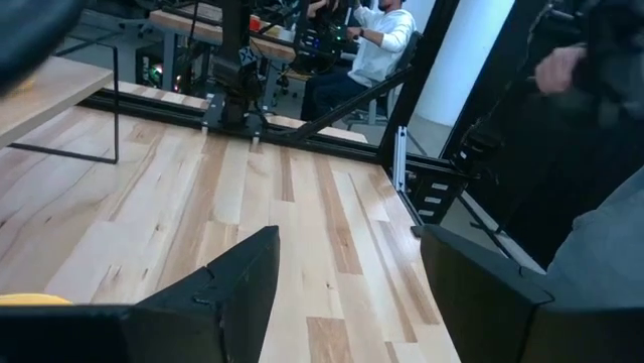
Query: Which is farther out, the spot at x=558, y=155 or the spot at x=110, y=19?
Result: the spot at x=110, y=19
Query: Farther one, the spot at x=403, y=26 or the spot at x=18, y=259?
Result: the spot at x=403, y=26
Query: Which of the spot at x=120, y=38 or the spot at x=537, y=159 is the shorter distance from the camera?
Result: the spot at x=537, y=159
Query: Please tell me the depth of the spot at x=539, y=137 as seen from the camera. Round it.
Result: 2.2m
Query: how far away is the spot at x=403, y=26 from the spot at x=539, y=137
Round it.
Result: 1.2m
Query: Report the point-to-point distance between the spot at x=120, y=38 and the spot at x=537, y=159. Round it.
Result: 4.3m
